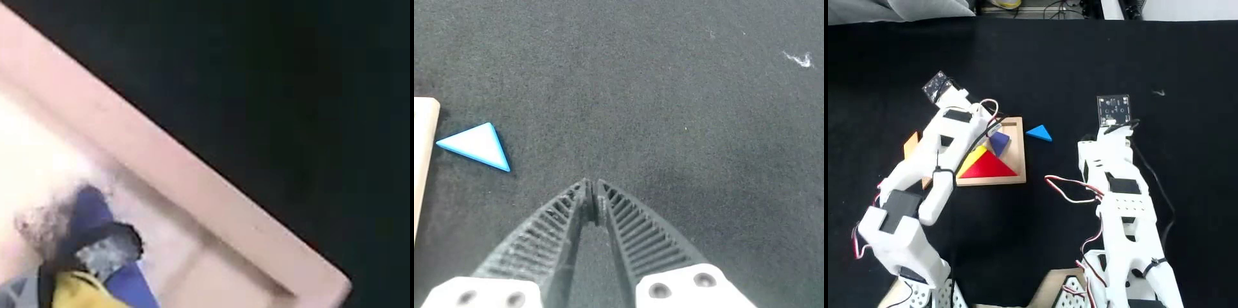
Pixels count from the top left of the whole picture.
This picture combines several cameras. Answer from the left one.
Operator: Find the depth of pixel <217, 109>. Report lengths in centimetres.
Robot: 14.6 centimetres
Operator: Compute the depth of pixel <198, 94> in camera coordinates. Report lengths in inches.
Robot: 5.6 inches
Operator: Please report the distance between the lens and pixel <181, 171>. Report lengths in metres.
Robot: 0.137 metres
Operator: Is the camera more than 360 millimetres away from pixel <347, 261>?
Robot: No
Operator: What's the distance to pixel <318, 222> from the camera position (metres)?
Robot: 0.163 metres
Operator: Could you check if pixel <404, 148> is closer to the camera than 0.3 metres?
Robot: Yes
